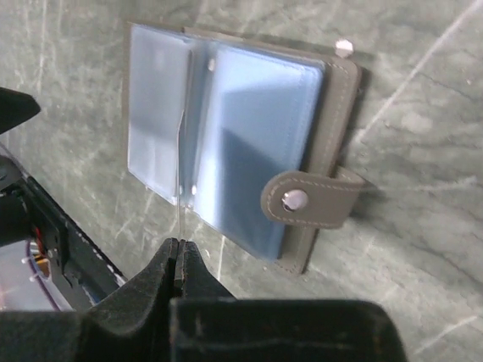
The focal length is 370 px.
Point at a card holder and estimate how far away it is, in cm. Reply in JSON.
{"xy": [237, 110], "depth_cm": 17.8}
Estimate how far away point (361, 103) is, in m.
0.142
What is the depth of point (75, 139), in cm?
34.2
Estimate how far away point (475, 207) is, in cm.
12.3
